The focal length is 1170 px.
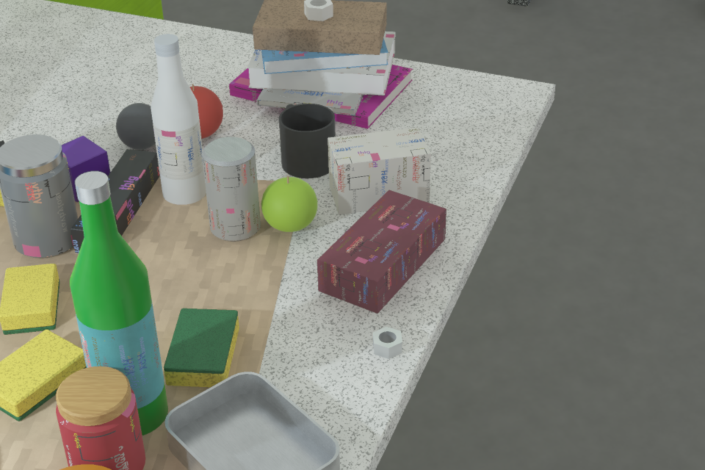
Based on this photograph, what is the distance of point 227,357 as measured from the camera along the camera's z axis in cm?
129.7

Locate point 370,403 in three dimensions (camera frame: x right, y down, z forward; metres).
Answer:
(0.019, 0.183, 1.272)

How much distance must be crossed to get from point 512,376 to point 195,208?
105.1cm

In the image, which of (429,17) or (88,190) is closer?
(88,190)

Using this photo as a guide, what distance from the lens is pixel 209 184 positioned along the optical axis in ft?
4.813

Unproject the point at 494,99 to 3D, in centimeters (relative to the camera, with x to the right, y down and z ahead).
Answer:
(21.7, -20.7, 179.3)

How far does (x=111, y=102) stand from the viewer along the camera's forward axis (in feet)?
5.922

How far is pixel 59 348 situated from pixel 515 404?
1244mm

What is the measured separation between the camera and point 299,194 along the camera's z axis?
1.487 meters

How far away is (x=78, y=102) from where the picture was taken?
1.807m

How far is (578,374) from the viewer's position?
2.415 m

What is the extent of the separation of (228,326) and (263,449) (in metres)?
0.175

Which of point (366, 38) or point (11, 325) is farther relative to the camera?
point (366, 38)

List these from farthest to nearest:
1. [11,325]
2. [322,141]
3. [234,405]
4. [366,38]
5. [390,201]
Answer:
[366,38]
[322,141]
[390,201]
[11,325]
[234,405]

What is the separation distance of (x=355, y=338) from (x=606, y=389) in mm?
1158

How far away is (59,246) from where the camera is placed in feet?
4.856

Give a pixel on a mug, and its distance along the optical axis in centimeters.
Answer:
[308,145], 159.5 centimeters

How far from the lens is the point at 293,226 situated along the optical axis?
149.6cm
